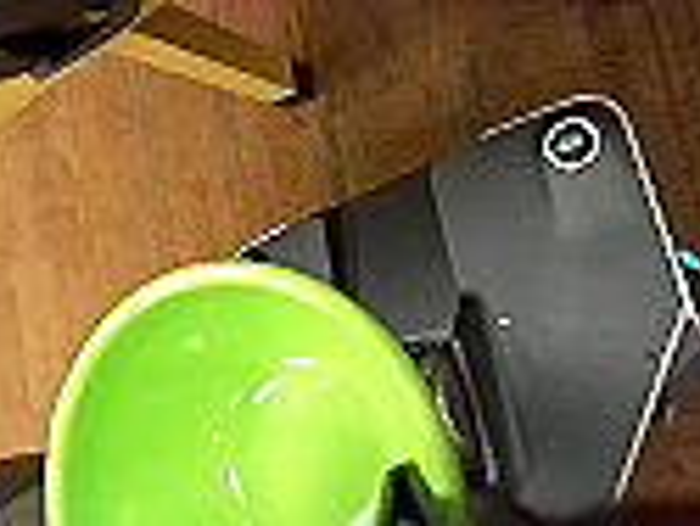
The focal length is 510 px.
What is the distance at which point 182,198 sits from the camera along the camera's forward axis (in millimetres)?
1412

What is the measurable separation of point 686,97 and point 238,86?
0.74 meters

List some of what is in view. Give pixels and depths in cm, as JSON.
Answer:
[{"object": "bright green bowl", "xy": [232, 405], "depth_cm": 17.1}]

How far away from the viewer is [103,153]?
1.68 metres

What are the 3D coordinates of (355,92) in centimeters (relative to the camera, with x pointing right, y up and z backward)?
(1.1, 35.1, -103.7)

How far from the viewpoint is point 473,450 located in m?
0.56

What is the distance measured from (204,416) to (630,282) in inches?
18.46

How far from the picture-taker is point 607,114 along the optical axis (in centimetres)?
51.6

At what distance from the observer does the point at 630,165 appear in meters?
0.50

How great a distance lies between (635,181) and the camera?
1.638 ft

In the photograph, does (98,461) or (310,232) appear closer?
(98,461)

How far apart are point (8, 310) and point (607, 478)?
8.197ft

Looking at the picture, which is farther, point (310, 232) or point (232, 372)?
point (310, 232)

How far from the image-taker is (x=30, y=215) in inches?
81.18

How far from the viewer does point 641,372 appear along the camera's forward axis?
49.9cm

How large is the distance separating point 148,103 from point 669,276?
144.9cm

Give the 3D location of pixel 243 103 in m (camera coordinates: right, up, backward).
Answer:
(-0.260, 0.391, -1.238)

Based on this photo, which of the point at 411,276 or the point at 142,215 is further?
the point at 142,215
